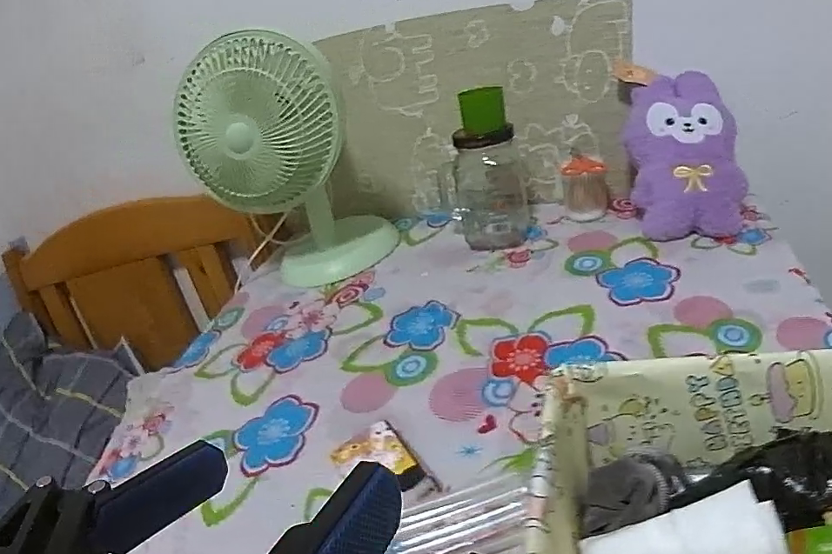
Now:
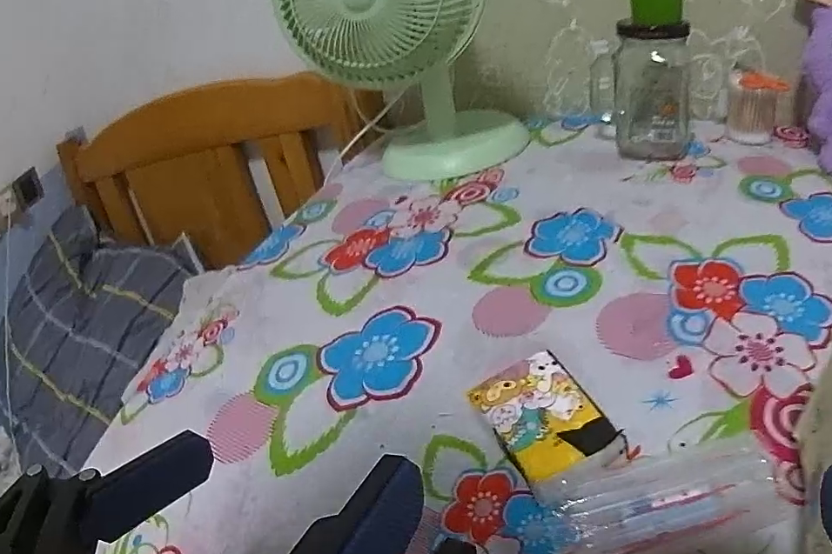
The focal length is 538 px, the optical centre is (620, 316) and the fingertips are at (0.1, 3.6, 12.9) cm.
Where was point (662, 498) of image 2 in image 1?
[453, 519]
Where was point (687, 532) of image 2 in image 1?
[471, 544]
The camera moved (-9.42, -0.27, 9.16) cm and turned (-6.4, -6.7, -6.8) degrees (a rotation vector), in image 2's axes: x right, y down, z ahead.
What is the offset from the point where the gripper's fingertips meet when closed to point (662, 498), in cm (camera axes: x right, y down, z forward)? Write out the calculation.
In image 1: (453, 519)
Lens distortion: too large to triangulate
Depth ≈ 21.5 cm
Right of the camera ≈ 1.7 cm
Down from the camera ≈ 7.6 cm
From the fingertips = (right, down, depth) - fingertips = (1.7, 7.6, 21.5) - (0.1, 3.6, 12.9) = (1.6, 4.0, 8.6) cm
If I closed now, would that point be between the fingertips? no
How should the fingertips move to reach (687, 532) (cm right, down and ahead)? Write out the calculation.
In image 1: (471, 544)
Lens distortion: too large to triangulate
Depth ≈ 21.3 cm
Right of the camera ≈ 2.8 cm
Down from the camera ≈ 9.1 cm
From the fingertips = (right, down, depth) - fingertips = (2.8, 9.1, 21.3) - (0.1, 3.6, 12.9) = (2.7, 5.5, 8.4) cm
If I closed now, would that point be between the fingertips? no
